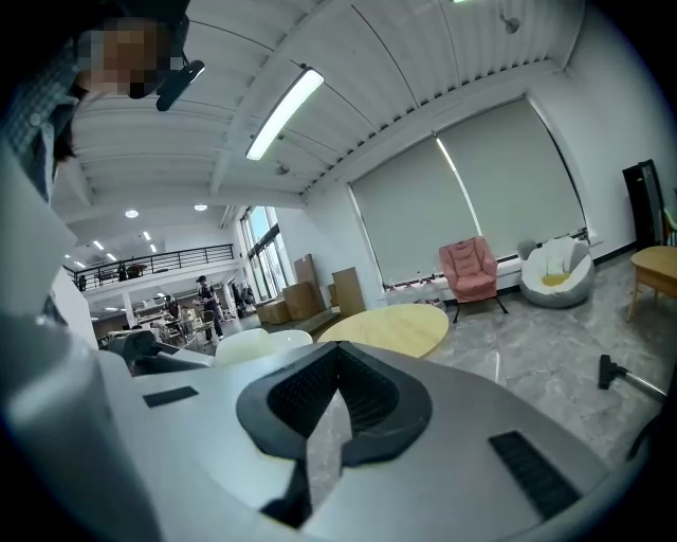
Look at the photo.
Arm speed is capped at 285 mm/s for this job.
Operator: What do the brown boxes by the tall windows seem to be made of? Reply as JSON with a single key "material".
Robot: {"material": "cardboard"}
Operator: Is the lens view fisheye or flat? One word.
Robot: Fisheye
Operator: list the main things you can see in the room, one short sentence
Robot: There are a couple of wooden-topped tables, a pink chair, a white and grey round seat, brown boxes, window blinds, ceiling lights and a railed upper level.
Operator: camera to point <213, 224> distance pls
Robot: 4.57 m
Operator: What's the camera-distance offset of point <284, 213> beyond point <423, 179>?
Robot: 1.87 m
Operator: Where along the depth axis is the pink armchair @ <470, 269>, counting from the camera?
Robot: 1.51 m
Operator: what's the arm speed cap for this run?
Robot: The arm speed is capped at 285 mm/s.
